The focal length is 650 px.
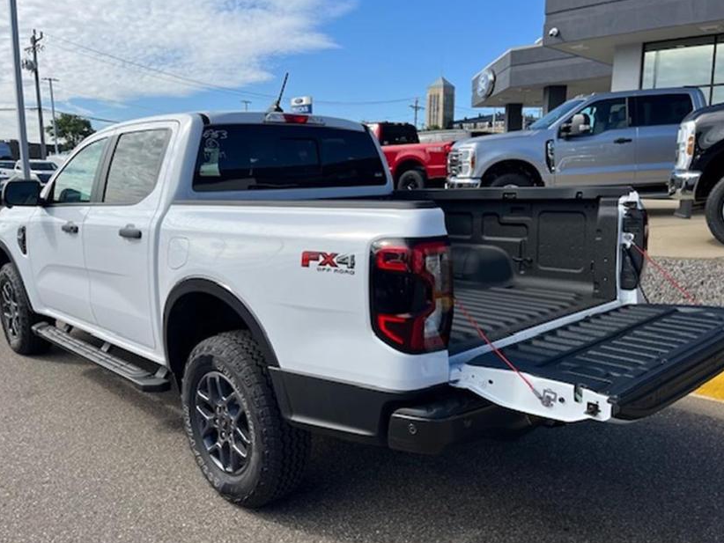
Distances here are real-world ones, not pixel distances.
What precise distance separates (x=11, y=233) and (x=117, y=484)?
298 cm

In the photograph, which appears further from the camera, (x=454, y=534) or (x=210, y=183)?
(x=210, y=183)

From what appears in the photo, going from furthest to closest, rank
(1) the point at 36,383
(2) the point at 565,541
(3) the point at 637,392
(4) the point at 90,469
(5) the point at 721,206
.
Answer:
(5) the point at 721,206
(1) the point at 36,383
(4) the point at 90,469
(2) the point at 565,541
(3) the point at 637,392

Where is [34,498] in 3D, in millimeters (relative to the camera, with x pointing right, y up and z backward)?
(-1671, -1160, -3283)

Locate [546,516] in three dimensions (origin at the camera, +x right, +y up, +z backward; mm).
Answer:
(888, -1180, -3144)

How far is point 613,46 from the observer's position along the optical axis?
1713cm

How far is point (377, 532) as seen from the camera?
3.00m

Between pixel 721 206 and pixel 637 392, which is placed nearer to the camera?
pixel 637 392

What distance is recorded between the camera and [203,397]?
10.9ft

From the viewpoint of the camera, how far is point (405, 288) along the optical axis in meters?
2.45

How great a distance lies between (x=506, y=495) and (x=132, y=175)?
2.84 meters

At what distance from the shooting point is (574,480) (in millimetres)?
3491

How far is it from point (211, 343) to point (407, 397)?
1.19 meters

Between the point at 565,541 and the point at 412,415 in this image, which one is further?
the point at 565,541

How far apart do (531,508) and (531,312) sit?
99 cm

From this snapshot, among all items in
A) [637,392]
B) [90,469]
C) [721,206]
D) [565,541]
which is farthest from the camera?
[721,206]

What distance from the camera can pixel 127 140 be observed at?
13.7ft

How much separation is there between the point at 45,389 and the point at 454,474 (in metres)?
3.19

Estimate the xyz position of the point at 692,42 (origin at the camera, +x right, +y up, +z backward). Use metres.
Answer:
(7.87, 5.45, -15.81)

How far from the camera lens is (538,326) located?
3234 millimetres

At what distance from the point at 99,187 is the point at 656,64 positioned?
15836 millimetres

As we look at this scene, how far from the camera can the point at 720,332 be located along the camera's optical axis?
3125 millimetres

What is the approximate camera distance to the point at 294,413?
281 cm
